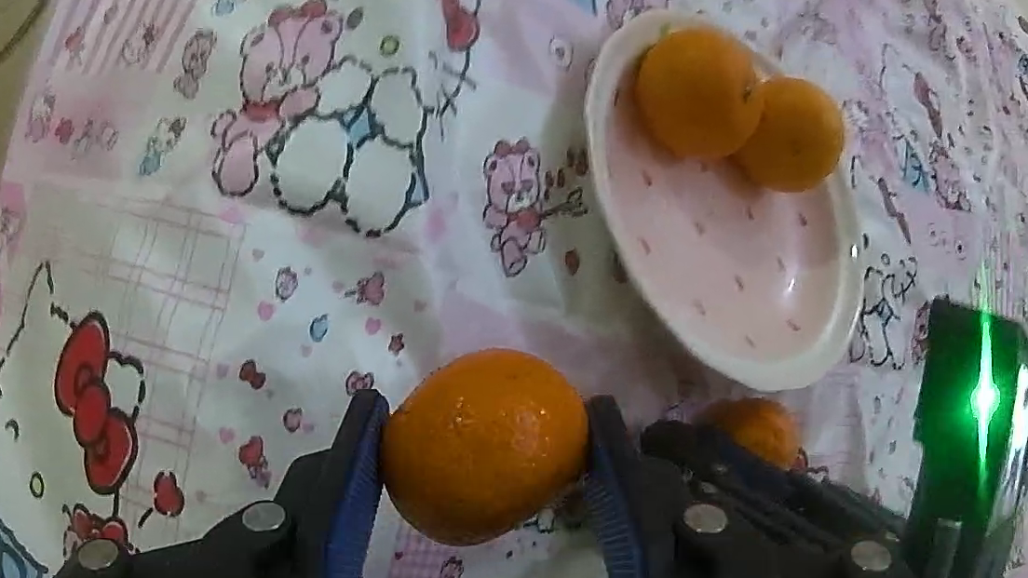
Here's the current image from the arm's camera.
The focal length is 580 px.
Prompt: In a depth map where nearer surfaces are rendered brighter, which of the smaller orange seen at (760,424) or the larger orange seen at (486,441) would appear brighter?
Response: the larger orange

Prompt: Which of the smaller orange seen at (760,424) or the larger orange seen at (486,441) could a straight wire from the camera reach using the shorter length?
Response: the larger orange

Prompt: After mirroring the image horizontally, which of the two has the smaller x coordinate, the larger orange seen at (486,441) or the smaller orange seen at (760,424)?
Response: the smaller orange

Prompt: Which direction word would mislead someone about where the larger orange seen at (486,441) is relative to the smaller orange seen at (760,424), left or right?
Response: right

